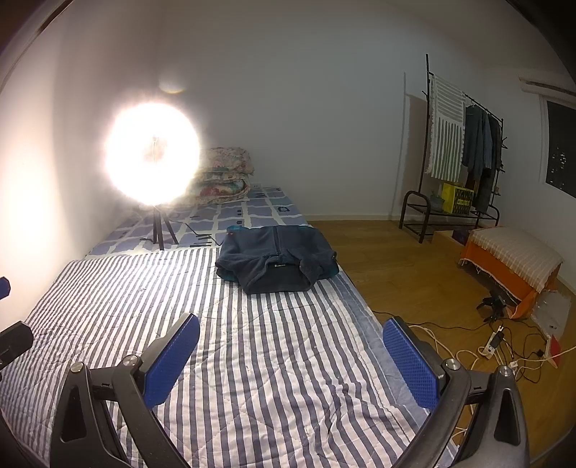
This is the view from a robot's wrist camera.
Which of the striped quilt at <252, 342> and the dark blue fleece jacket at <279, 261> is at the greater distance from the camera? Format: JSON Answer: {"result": "dark blue fleece jacket"}
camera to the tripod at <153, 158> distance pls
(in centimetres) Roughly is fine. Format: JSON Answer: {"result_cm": 60}
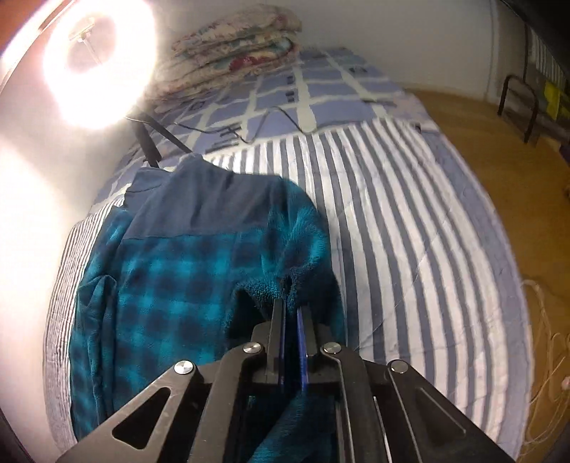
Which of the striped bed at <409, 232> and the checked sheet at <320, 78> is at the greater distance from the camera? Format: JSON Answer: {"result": "checked sheet"}
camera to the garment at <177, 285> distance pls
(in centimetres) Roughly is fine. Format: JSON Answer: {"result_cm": 23}
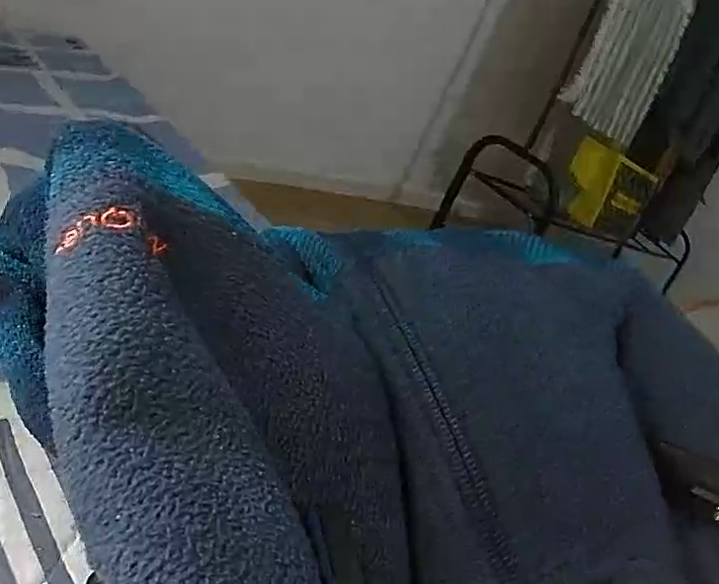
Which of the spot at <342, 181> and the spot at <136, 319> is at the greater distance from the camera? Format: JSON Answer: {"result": "spot at <342, 181>"}
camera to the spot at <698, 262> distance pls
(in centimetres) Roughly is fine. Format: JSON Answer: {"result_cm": 263}
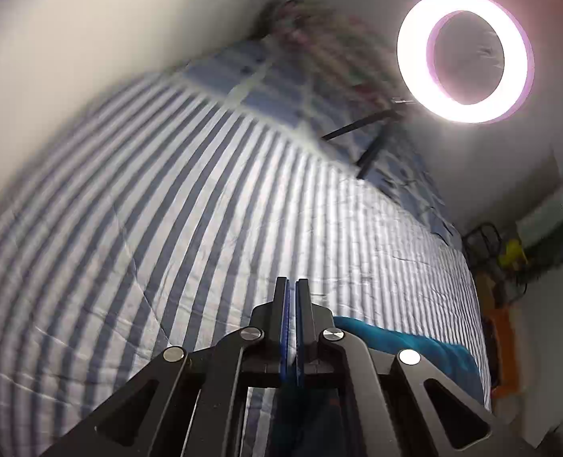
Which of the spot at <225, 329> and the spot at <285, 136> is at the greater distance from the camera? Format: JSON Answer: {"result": "spot at <285, 136>"}
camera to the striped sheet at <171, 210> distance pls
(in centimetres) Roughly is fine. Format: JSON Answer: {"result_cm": 24}
